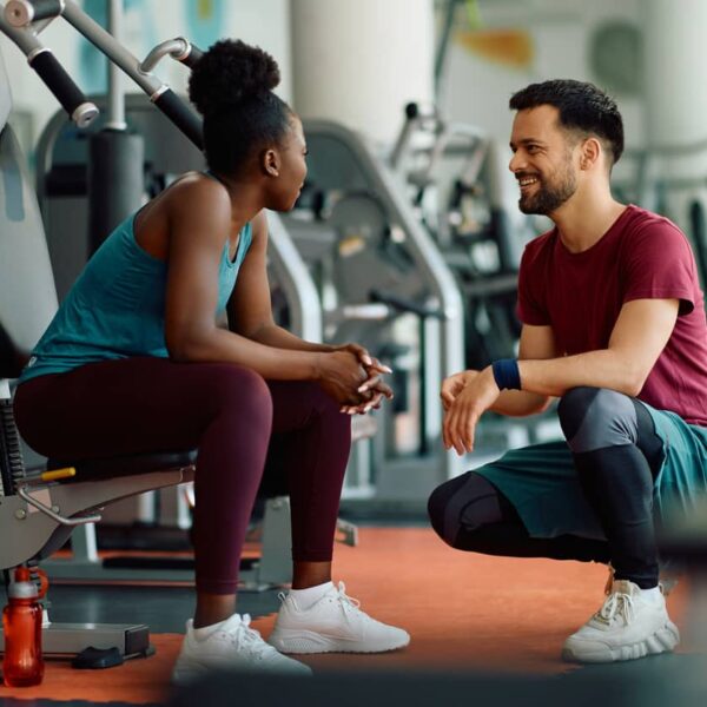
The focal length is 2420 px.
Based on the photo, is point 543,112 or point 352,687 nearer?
point 352,687

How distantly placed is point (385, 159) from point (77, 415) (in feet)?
18.4

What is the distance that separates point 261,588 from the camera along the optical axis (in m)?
5.21

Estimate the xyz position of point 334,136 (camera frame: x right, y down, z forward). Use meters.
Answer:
(-0.06, -0.72, 7.96)

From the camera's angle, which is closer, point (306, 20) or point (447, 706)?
point (447, 706)

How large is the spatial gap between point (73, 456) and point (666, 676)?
2.19 m

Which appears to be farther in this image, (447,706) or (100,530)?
(100,530)

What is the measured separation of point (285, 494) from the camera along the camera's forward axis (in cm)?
429

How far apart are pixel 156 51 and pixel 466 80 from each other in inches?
654

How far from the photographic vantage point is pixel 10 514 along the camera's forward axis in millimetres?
3790

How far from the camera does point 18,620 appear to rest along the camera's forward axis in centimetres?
360

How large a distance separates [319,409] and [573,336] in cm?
49

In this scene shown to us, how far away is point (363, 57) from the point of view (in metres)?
10.9

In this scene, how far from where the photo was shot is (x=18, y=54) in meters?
8.26

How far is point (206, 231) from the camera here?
3542mm

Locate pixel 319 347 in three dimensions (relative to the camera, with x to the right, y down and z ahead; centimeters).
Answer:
(-5, -1, 387)

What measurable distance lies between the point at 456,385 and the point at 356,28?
7.33 metres

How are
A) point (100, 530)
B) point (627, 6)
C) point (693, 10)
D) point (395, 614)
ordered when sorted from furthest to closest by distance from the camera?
1. point (627, 6)
2. point (693, 10)
3. point (100, 530)
4. point (395, 614)

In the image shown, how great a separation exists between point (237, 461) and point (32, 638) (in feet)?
1.53

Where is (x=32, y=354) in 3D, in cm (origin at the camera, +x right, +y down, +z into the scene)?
(-51, 0, 385)

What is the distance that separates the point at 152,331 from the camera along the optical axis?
3.76 meters

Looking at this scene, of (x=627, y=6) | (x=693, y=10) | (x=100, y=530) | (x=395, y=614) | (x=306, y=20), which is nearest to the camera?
(x=395, y=614)

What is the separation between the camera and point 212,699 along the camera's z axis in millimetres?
1272
